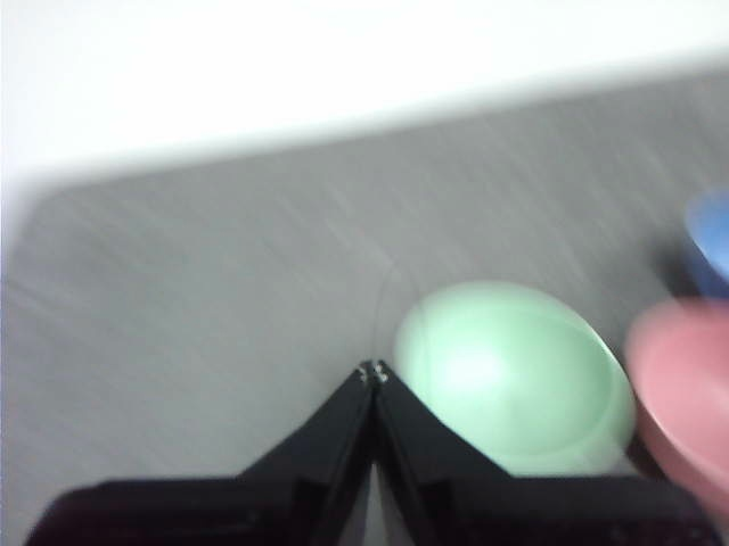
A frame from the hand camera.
### how much further is the spot at pixel column 661, row 23 than the spot at pixel column 65, row 468 from the cam
Use centimetres.
45.9

### Looking at this photo, would you say the spot at pixel column 297, row 125 is nearer to the camera than the spot at pixel column 506, row 225? Yes or no?
no

### Estimate depth: the spot at pixel column 186, row 193. Use centimetres.
73.4

### distance from camera to the spot at pixel column 396, row 51 in centimetres?
79.2

